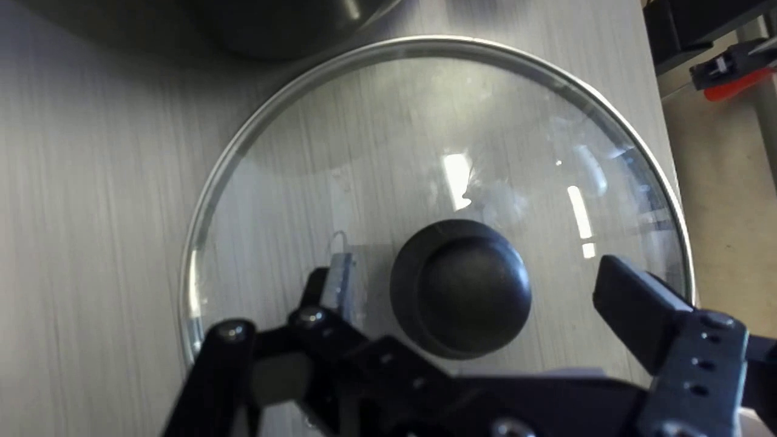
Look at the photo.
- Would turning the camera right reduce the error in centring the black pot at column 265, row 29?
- no
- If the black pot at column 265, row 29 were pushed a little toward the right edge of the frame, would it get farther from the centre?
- no
